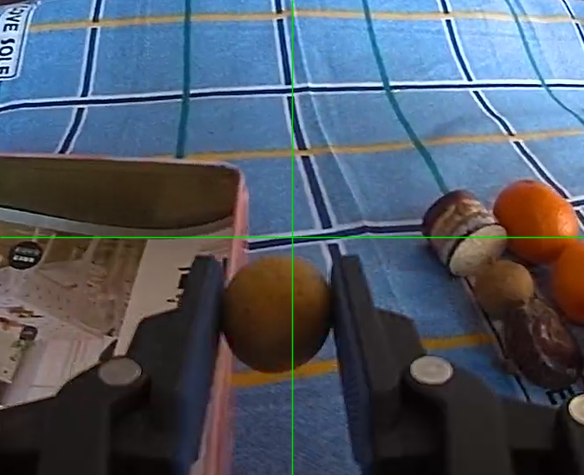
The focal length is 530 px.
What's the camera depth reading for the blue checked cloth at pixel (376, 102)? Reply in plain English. Maybe 379 millimeters.
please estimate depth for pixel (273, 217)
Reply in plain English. It's 277 millimeters away.
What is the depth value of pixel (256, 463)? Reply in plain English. The depth is 175 millimeters.
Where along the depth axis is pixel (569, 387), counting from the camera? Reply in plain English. 195 millimeters from the camera.
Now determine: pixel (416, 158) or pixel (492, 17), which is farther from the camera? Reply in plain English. Pixel (492, 17) is the more distant one.
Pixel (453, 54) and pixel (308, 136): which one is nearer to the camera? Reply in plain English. Pixel (308, 136) is nearer the lens.
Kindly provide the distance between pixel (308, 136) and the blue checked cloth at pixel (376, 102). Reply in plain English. Looks like 75 millimeters.
